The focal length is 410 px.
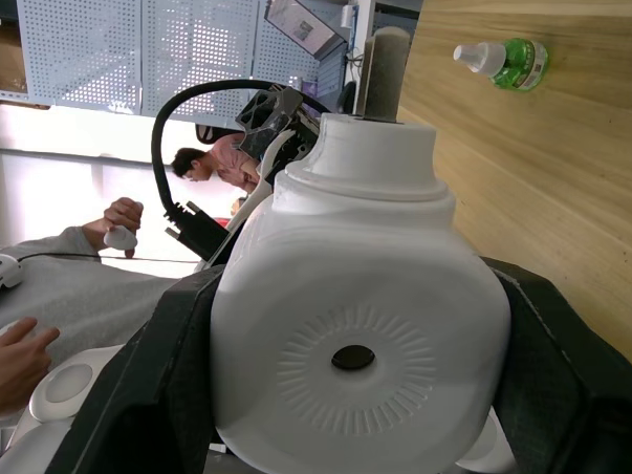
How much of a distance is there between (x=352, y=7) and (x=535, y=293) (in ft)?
3.723

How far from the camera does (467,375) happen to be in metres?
0.076

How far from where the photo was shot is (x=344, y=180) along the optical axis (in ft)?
0.236

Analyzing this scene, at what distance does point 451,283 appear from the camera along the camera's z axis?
69 mm

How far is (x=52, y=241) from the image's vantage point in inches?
34.06

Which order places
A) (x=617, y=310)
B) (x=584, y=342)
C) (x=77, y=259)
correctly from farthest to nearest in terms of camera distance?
(x=77, y=259) → (x=617, y=310) → (x=584, y=342)

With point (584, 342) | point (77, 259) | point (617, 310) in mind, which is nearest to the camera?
point (584, 342)

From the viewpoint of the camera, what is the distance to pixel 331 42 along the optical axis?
1.173 metres

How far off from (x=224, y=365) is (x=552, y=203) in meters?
0.363

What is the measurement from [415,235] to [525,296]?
23 millimetres

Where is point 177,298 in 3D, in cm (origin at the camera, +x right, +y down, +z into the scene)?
(-2.6, 1.1, 7.6)

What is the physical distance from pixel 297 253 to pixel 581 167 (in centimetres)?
34.9

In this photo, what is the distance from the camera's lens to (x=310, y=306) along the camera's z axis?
0.070m

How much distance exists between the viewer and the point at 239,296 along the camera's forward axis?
6.9 centimetres

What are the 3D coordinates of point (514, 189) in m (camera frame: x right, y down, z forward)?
(0.195, -0.047, 0.402)

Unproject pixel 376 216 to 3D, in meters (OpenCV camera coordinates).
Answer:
(0.010, -0.004, 0.070)

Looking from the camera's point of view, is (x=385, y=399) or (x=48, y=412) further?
(x=48, y=412)

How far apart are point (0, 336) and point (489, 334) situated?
29.13 inches

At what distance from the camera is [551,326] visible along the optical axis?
0.065 meters

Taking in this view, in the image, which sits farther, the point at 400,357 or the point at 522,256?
the point at 522,256

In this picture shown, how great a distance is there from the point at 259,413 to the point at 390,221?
44 millimetres

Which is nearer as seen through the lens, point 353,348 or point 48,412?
point 353,348

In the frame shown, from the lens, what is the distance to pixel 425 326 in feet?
0.236
